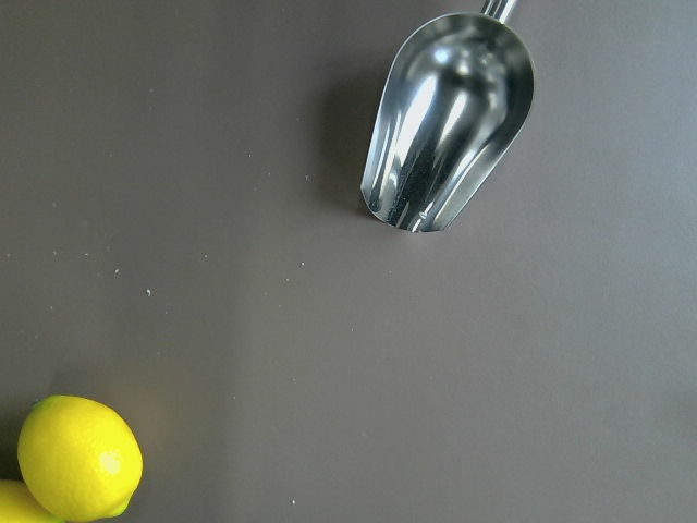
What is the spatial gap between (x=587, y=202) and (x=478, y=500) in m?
0.243

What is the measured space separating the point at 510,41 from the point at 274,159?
176 millimetres

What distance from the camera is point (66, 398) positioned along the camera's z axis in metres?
0.342

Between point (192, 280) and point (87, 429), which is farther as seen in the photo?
point (192, 280)

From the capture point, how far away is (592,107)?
37.5 cm

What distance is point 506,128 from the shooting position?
342mm

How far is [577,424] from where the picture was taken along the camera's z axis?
1.277 feet

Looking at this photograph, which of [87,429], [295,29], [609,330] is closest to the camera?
[87,429]

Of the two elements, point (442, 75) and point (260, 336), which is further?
point (260, 336)

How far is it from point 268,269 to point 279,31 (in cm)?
17.1

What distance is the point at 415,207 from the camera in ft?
1.186

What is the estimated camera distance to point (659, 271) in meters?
0.385

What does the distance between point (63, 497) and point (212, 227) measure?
196mm

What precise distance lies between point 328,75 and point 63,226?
218mm

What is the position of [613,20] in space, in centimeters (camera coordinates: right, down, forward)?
(19.6, -17.8, 37.2)

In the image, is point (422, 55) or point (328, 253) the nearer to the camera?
point (422, 55)

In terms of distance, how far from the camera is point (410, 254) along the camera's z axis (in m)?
0.374

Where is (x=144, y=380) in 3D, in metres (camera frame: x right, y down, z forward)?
(-0.151, 0.089, 0.369)

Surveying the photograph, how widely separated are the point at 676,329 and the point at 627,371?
50 millimetres

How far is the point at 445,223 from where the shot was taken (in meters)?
0.354

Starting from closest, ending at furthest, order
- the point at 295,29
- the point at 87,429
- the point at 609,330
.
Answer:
the point at 87,429
the point at 295,29
the point at 609,330

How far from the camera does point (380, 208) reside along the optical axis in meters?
0.364

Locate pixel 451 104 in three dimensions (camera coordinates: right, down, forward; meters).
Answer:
(0.071, -0.110, 0.354)
